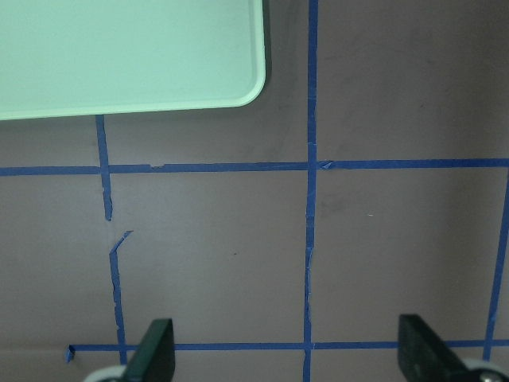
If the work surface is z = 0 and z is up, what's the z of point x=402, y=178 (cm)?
0.0 cm

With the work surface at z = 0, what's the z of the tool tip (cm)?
28.2 cm

